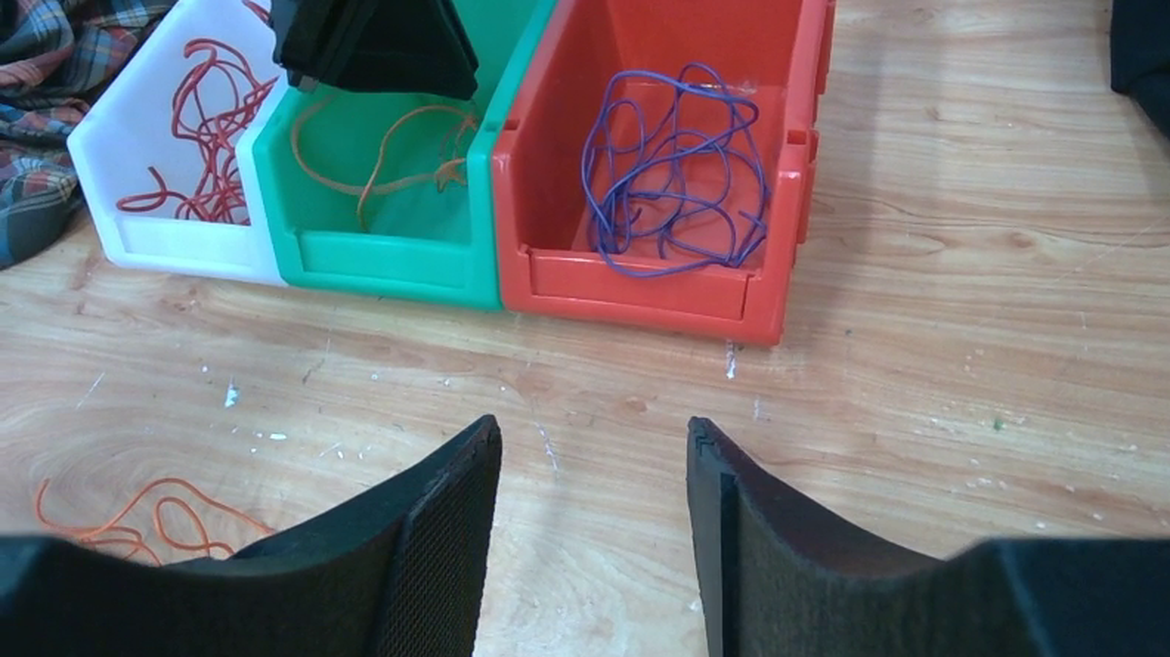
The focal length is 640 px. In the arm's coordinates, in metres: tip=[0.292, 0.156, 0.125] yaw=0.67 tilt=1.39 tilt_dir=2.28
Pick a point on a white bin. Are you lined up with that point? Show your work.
White bin: pixel (123, 140)
Spot straight below the gripper: (663, 544)
Gap right in the image ≈ -0.274 m
Gap up in the image ≈ 0.206 m
Image right, in the arm's axes = (cos(yaw), sin(yaw)) = (cos(0.67), sin(0.67)) = (0.784, 0.621)
Image up, in the arm's axes = (-sin(yaw), cos(yaw)) = (-0.621, 0.784)
Move = gap right × image right + gap up × image up = -0.274 × (0.784, 0.621) + 0.206 × (-0.621, 0.784) = (-0.343, -0.009) m
Target = tip + move = (0.292, 0.156) + (-0.343, -0.009) = (-0.051, 0.147) m
Distance to move = √((-0.343)² + (-0.009)²) = 0.343 m
Lined up (within 0.02 m)? 0.343 ≥ 0.02, so no
